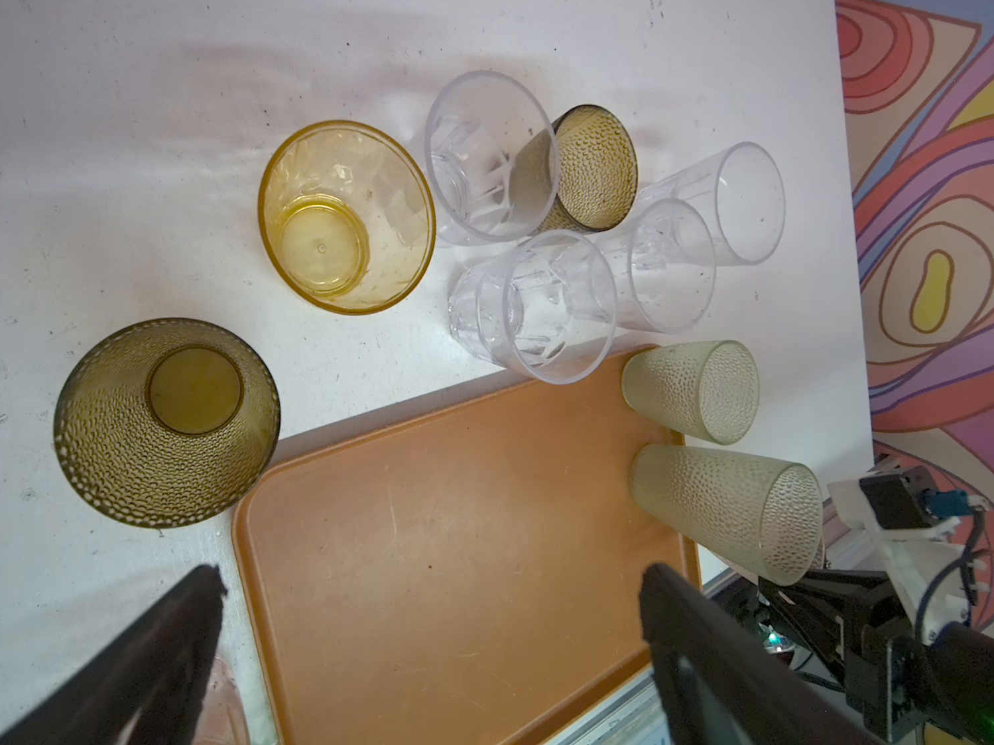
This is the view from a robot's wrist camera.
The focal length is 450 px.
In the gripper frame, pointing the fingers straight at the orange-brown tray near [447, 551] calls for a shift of 1.5 cm right and 18.7 cm down.
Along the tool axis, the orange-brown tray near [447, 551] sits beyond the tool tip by 16.5 cm.
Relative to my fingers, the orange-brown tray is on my right.
